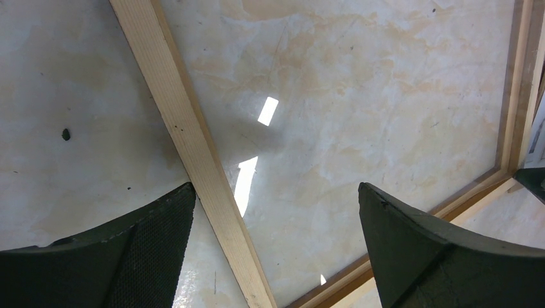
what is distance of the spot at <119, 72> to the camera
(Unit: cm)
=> Maybe 12.9 cm.
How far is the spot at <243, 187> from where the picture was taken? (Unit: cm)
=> That's 17.9 cm.
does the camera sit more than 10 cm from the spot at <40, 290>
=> no
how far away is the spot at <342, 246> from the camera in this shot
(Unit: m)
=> 0.242 m.
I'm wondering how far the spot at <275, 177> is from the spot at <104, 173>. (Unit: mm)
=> Straight line: 99 mm.
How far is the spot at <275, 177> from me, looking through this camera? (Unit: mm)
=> 188 mm, roughly.
